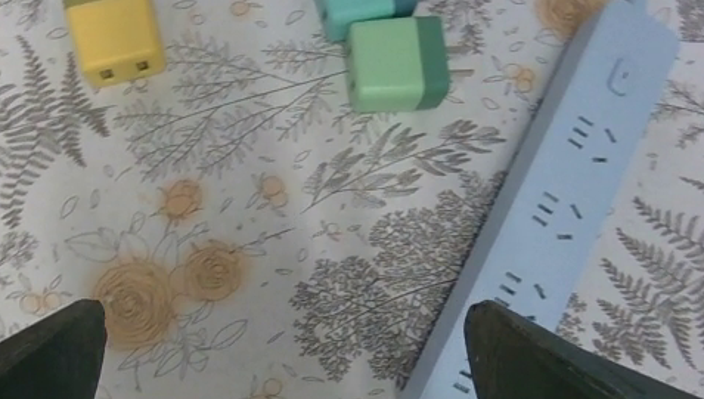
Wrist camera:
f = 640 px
In camera coordinates, the spot at pixel <473, 33> has a depth of 35.3 cm.
In camera coordinates, the spot at pixel <295, 325> has a depth of 30.4 cm.
In camera coordinates, the spot at pixel <459, 147> has a depth of 33.7 cm.
In camera coordinates, the spot at pixel <18, 64> has a depth of 31.2 cm.
In camera coordinates, the spot at pixel <517, 61> has a depth of 35.3 cm.
